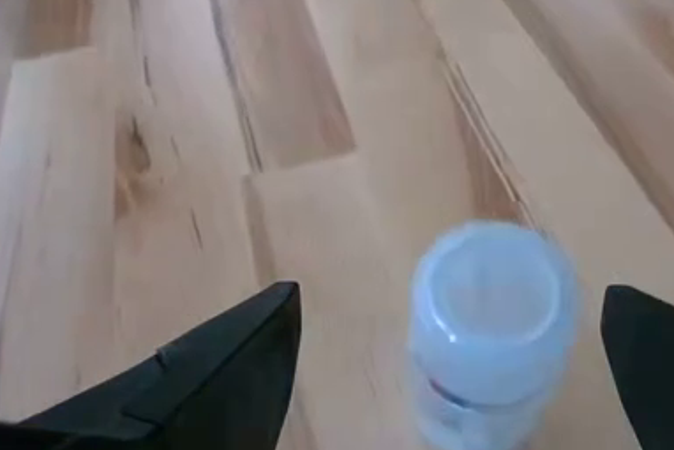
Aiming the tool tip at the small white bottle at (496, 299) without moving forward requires 0.6 cm right and 0.5 cm up.
